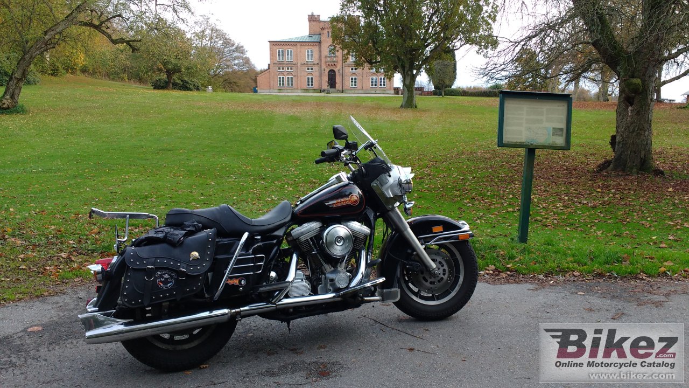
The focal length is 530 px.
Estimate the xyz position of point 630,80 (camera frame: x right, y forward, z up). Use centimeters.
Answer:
(731, 1360, 289)

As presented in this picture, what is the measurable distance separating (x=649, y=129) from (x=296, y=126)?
1738 cm

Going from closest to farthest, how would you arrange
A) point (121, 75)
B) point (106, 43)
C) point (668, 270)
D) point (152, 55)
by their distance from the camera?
point (668, 270), point (152, 55), point (106, 43), point (121, 75)

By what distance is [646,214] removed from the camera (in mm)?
10727

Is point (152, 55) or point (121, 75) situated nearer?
point (152, 55)

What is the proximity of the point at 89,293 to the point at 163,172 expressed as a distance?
407 inches

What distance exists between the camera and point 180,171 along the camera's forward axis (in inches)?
621

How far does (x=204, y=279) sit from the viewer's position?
3.86 meters

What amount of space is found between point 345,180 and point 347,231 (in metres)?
0.44

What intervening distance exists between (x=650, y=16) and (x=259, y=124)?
20192 mm

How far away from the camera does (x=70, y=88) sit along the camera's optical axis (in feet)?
158

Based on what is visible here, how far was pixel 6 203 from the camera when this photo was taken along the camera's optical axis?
1054 centimetres

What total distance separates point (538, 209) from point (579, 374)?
8043 mm

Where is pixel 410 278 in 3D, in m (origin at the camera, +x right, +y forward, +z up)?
(0.61, 4.88, -0.77)

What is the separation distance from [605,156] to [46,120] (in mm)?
25711

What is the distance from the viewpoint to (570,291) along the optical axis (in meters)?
5.61

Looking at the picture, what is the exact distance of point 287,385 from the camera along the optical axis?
3.71 meters

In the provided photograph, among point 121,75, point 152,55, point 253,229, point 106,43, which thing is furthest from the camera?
point 121,75

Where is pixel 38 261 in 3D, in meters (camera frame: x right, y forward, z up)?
(-3.91, 6.80, -0.86)

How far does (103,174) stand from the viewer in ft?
48.7

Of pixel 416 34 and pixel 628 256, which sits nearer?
pixel 628 256

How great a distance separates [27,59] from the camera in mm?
29141

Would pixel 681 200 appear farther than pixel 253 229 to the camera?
Yes
